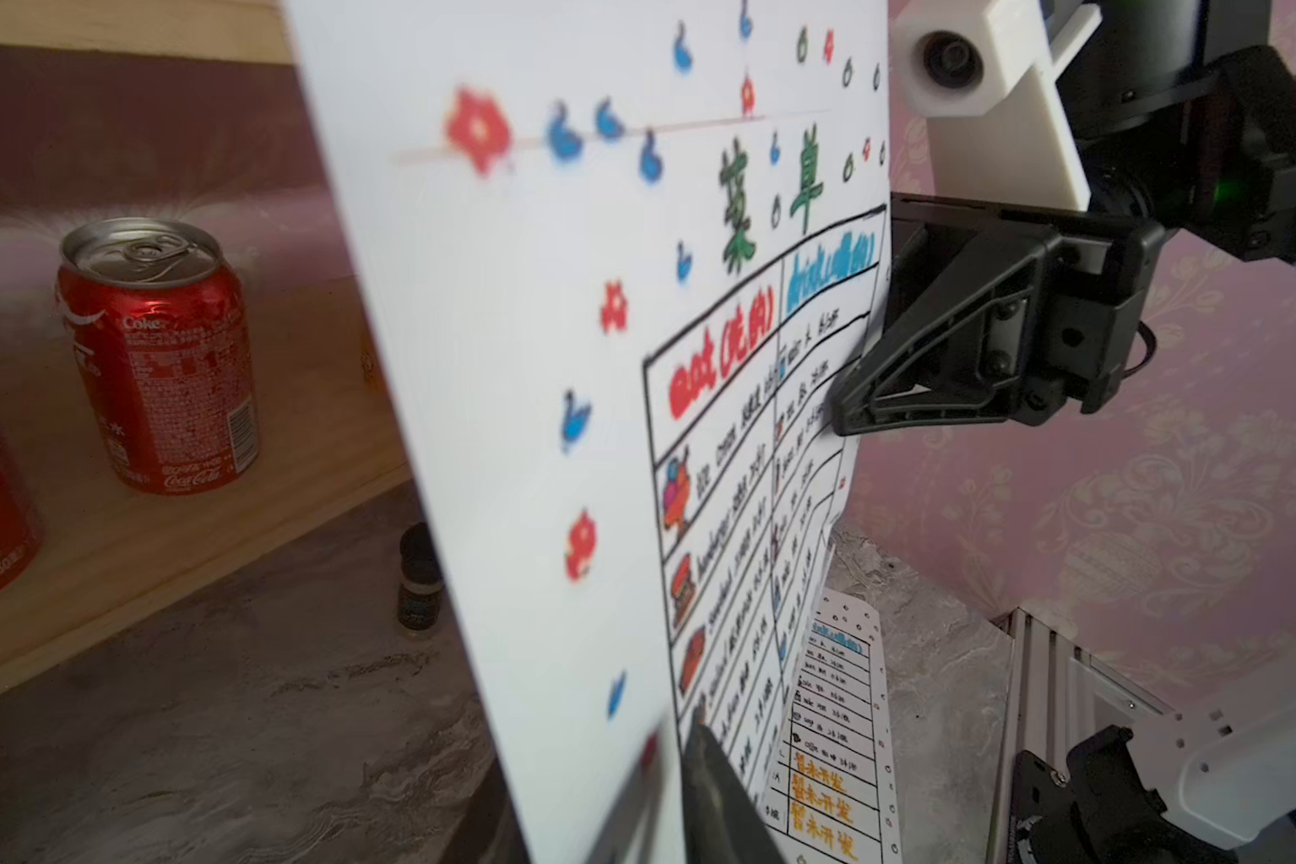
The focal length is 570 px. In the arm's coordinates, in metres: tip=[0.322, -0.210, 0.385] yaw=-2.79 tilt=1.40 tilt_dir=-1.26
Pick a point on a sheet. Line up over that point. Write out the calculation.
Sheet: pixel (602, 114)
Where the gripper would land: (611, 752)
Gap right in the image ≈ -0.023 m
Gap up in the image ≈ 0.028 m
Image right, in the arm's axes = (cos(yaw), sin(yaw)) = (cos(-2.79), sin(-2.79)) = (-0.939, -0.344)
Image up, in the arm's axes = (-sin(yaw), cos(yaw)) = (0.344, -0.939)
Move = gap right × image right + gap up × image up = -0.023 × (-0.939, -0.344) + 0.028 × (0.344, -0.939) = (0.031, -0.018) m
Target = tip + move = (0.322, -0.210) + (0.031, -0.018) = (0.353, -0.228) m
Length of the move = √(0.031² + (-0.018)²) = 0.036 m
Lined up before the move (within 0.02 m)? 0.036 ≥ 0.02, so no
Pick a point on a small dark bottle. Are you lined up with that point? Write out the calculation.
Small dark bottle: pixel (416, 614)
Where the gripper would land: (611, 752)
Gap right in the image ≈ -0.079 m
Gap up in the image ≈ 0.249 m
Image right, in the arm's axes = (cos(yaw), sin(yaw)) = (cos(-2.79), sin(-2.79)) = (-0.939, -0.344)
Image up, in the arm's axes = (-sin(yaw), cos(yaw)) = (0.344, -0.939)
Move = gap right × image right + gap up × image up = -0.079 × (-0.939, -0.344) + 0.249 × (0.344, -0.939) = (0.160, -0.207) m
Target = tip + move = (0.322, -0.210) + (0.160, -0.207) = (0.482, -0.417) m
Length of the move = √(0.160² + (-0.207)²) = 0.262 m
Lined up (within 0.02 m)? 0.262 ≥ 0.02, so no
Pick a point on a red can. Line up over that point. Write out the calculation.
Red can: pixel (152, 301)
Where the gripper would land: (611, 752)
Gap right in the image ≈ -0.177 m
Gap up in the image ≈ 0.165 m
Image right, in the arm's axes = (cos(yaw), sin(yaw)) = (cos(-2.79), sin(-2.79)) = (-0.939, -0.344)
Image up, in the arm's axes = (-sin(yaw), cos(yaw)) = (0.344, -0.939)
Move = gap right × image right + gap up × image up = -0.177 × (-0.939, -0.344) + 0.165 × (0.344, -0.939) = (0.223, -0.094) m
Target = tip + move = (0.322, -0.210) + (0.223, -0.094) = (0.545, -0.304) m
Length of the move = √(0.223² + (-0.094)²) = 0.242 m
Lined up before the move (within 0.02 m)? 0.242 ≥ 0.02, so no
